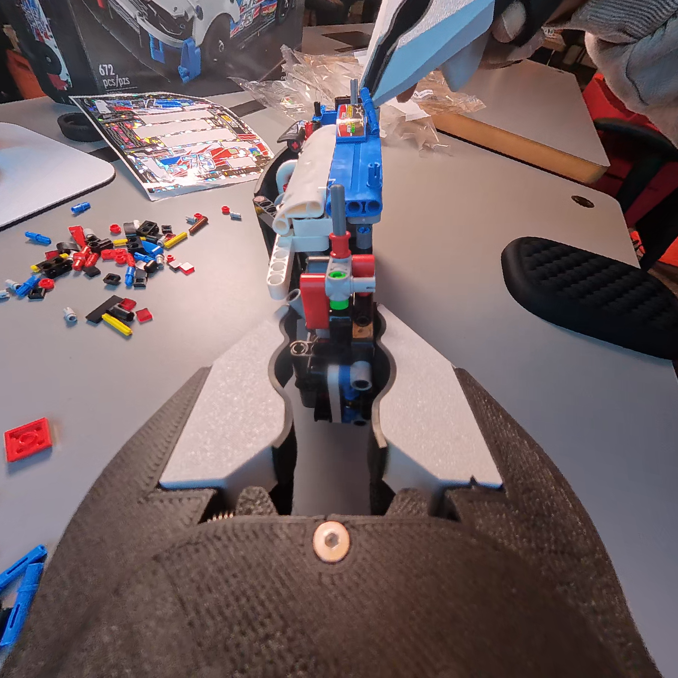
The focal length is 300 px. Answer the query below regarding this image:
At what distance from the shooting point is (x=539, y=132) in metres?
0.561

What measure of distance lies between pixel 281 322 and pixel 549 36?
10.074 feet

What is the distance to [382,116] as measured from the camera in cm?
47.8

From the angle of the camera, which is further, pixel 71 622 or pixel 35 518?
pixel 35 518

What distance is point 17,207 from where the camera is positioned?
24.2cm

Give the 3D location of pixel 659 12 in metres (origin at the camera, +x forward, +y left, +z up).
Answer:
(0.176, -0.186, 0.190)

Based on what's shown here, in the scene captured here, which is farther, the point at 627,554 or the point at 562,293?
the point at 562,293

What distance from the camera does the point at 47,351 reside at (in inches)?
7.11

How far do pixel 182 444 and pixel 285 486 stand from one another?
107mm

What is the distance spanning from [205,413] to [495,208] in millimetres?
462

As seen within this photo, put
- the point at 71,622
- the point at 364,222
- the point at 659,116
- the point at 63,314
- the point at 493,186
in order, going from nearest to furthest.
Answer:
the point at 71,622 < the point at 364,222 < the point at 63,314 < the point at 659,116 < the point at 493,186

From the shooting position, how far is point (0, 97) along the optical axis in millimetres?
1445

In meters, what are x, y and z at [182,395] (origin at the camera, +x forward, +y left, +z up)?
(0.083, 0.043, -0.015)

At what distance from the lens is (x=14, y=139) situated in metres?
0.298

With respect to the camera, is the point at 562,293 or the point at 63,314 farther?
the point at 562,293

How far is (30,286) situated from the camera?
0.200 m

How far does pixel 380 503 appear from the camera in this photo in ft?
0.543

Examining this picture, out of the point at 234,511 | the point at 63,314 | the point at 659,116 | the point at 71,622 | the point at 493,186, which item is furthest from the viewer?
the point at 493,186

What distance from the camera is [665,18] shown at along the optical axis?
0.583ft

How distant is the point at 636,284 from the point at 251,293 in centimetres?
39.1

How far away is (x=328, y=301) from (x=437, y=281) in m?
0.218

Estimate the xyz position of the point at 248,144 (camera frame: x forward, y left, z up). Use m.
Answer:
(0.364, 0.111, 0.238)

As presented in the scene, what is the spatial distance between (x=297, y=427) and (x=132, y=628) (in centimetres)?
14.2
